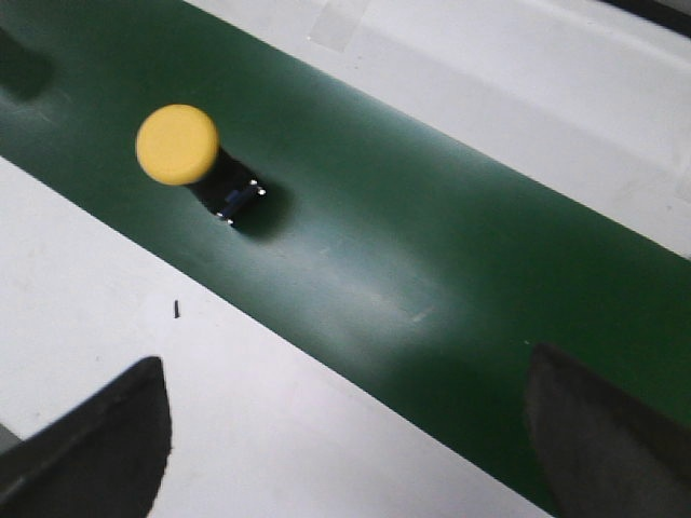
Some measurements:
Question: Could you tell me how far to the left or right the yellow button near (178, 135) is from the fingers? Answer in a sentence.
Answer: The off-center distance of the yellow button near (178, 135) from the gripper centerline is 6.8 cm to the left.

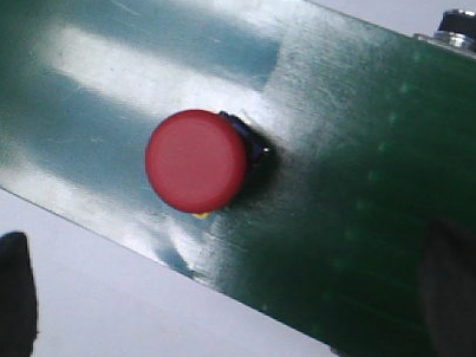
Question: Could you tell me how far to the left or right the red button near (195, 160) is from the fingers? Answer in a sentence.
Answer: The off-center distance of the red button near (195, 160) from the gripper centerline is 1.2 cm to the left.

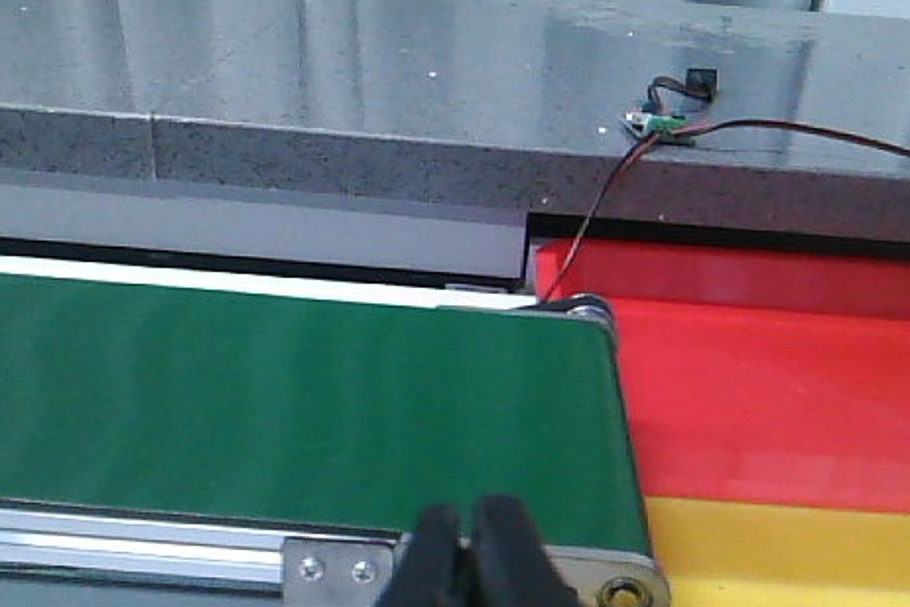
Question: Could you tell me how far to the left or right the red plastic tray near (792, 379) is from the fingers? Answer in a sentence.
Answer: The off-center distance of the red plastic tray near (792, 379) from the gripper centerline is 17.4 cm to the right.

